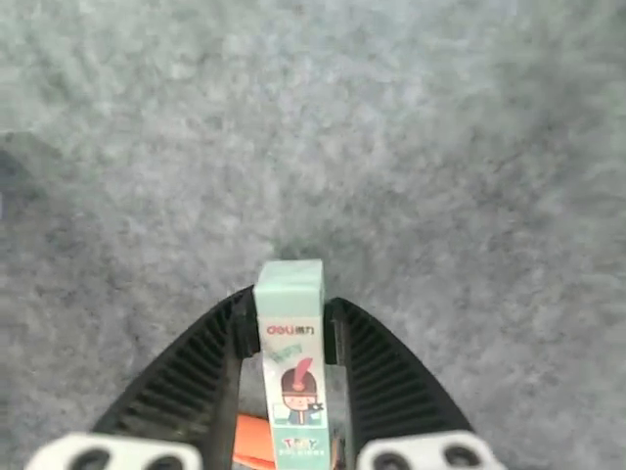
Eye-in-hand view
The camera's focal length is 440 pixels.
**Question:** how far between the spot at pixel [51, 246] and the mint-green eraser at [290, 371]
A rough figure will do.
**Answer:** around 8 cm

**Question:** Estimate the camera's range to the mint-green eraser at [290, 371]. A rough figure will do.
**Answer:** around 12 cm

**Question:** the spot at pixel [356, 45] or the spot at pixel [511, 303] nearer to camera
**Answer:** the spot at pixel [356, 45]

**Question:** For this image, is the spot at pixel [133, 394] less than 5 cm away from the camera? Answer yes or no.
**Answer:** no

**Question:** Looking at this photo, what's the depth of the spot at pixel [51, 246]? A rough figure will do.
**Answer:** around 13 cm

**Question:** Compare the depth of the spot at pixel [398, 343] and the spot at pixel [536, 386]; which is closer to the camera?
**Answer:** the spot at pixel [398, 343]

**Question:** Could you work out the distance between the spot at pixel [356, 45] and the spot at pixel [536, 386]? A rough figure will do.
**Answer:** around 12 cm

**Question:** What's the distance from my viewpoint to the spot at pixel [382, 436]? A rough figure will do.
**Answer:** around 8 cm

